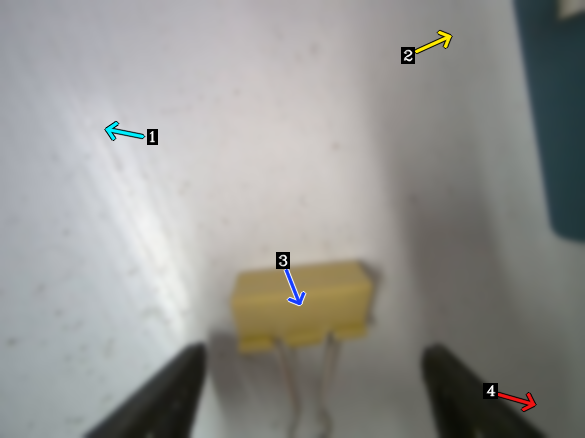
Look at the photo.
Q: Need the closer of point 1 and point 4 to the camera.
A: Point 1, by the look of it.
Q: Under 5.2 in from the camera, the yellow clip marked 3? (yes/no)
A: Yes.
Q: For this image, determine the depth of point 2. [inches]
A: Looks like 3.8 in.
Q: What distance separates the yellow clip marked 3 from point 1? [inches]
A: Around 3.5 in, point to point.
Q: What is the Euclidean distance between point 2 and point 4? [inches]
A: That's roughly 6.7 in.
